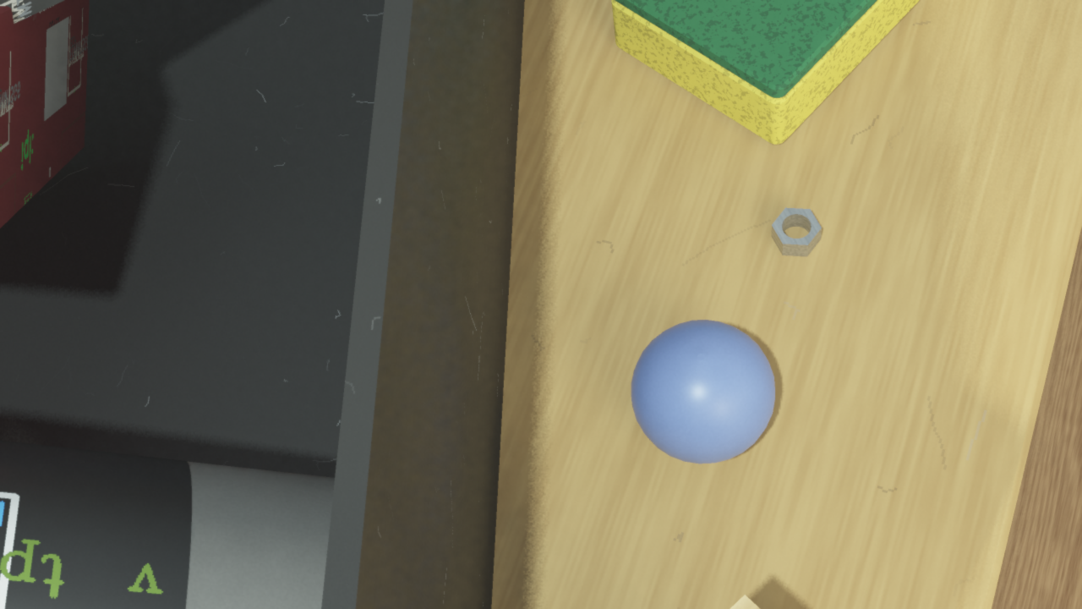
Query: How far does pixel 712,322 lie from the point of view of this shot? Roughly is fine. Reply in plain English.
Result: It's about 501mm away.
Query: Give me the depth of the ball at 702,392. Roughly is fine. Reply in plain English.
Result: The camera is 486mm from the ball at 702,392.
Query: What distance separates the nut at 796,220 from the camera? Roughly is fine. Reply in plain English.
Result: Roughly 551mm from the viewpoint.
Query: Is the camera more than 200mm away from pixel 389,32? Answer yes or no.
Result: yes
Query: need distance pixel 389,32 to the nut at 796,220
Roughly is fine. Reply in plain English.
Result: They're about 199mm apart.
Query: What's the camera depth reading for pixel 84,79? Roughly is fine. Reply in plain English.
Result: About 576mm from the camera.
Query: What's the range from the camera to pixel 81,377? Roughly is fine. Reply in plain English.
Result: Looks like 548mm.
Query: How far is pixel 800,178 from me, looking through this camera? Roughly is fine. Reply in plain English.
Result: About 563mm from the camera.
